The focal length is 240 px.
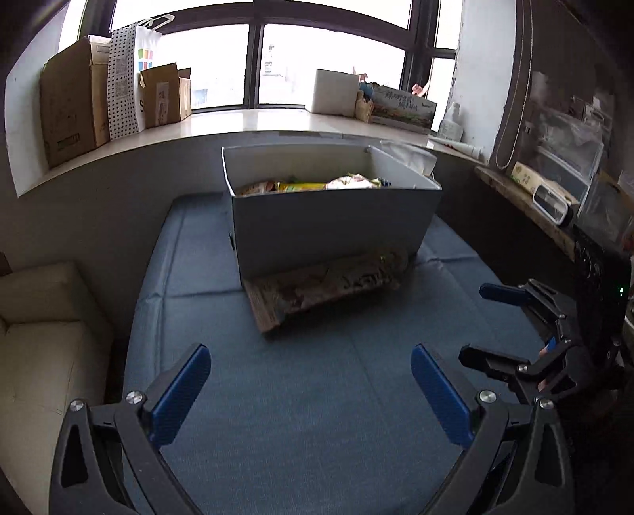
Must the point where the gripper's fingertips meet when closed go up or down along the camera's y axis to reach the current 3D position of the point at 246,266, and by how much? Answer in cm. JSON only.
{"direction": "up", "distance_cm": 4.4}

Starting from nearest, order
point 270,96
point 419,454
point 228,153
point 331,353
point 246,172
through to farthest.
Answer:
point 419,454 < point 331,353 < point 228,153 < point 246,172 < point 270,96

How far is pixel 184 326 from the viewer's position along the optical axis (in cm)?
23.8

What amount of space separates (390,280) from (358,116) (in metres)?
0.726

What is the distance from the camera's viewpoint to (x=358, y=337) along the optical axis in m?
0.255

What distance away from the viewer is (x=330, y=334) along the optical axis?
255 mm

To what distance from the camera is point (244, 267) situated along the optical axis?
0.268 m

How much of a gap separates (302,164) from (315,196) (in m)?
0.211

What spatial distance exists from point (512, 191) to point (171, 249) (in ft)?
2.675

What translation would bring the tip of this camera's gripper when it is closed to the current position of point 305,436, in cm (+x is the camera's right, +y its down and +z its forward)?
(-0.6, 10.3, 4.4)

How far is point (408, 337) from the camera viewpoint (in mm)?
259

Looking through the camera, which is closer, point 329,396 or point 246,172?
point 329,396

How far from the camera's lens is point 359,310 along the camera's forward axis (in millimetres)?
282

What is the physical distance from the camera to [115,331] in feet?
2.160

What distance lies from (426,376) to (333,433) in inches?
5.10

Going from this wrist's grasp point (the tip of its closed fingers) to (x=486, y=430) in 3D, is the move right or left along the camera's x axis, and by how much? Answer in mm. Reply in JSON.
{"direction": "right", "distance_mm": 52}

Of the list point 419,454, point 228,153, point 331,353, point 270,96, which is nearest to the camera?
point 419,454

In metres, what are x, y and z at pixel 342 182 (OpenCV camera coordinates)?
(0.042, -0.131, 0.330)

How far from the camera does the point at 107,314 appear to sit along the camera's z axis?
60.0 cm

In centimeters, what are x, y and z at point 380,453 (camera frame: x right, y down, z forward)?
(5.9, 15.6, 16.4)

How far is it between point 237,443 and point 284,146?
423 mm

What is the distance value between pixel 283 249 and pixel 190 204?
0.957 ft

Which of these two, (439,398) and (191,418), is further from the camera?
(191,418)

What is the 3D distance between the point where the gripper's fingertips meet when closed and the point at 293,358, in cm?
11.2

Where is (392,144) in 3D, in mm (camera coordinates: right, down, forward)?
(167, -275, 443)

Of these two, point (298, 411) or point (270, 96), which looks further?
point (270, 96)

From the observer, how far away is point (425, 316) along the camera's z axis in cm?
28.3
